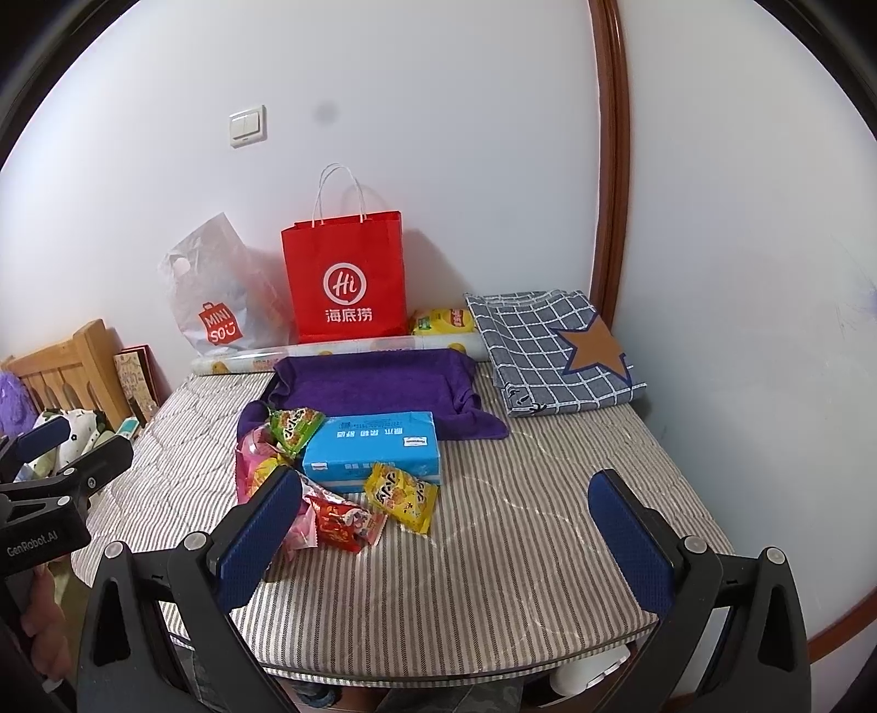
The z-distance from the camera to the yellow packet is 0.333 m.
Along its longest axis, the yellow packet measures 0.083 m.
